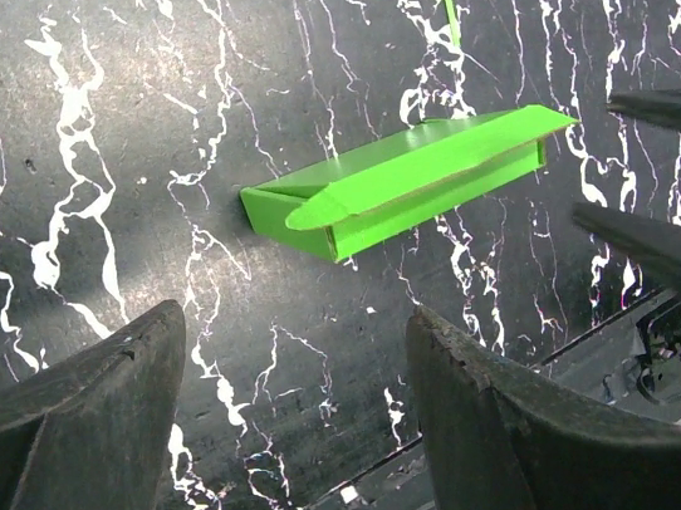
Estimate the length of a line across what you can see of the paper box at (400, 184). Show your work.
Physical span ~ 15.2 cm
Edge pixels: (264, 234), (575, 121)
Apparent span = sqrt((575 - 264)**2 + (234 - 121)**2) = 331 px
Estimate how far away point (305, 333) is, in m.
0.307
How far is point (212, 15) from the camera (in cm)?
26.4
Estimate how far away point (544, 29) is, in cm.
36.8
